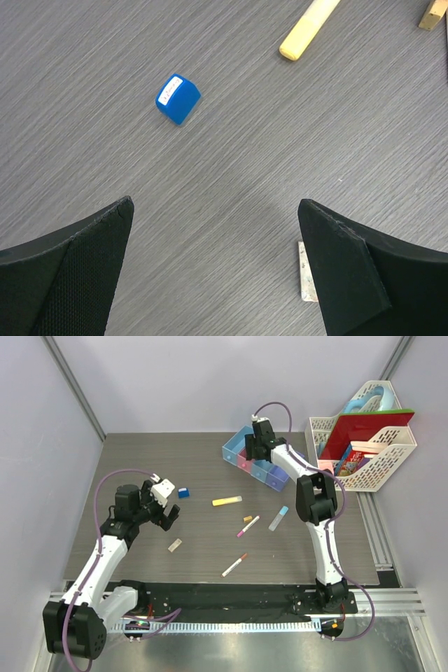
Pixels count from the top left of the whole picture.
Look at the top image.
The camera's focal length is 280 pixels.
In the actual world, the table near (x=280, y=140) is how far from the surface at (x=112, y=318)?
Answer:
260 millimeters.
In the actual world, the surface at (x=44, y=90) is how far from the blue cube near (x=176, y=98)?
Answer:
208 millimeters.
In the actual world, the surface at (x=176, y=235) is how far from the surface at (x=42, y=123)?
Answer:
226 millimeters.
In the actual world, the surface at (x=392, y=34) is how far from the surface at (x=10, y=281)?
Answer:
357 millimeters.
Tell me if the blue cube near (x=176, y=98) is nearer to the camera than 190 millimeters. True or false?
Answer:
False.
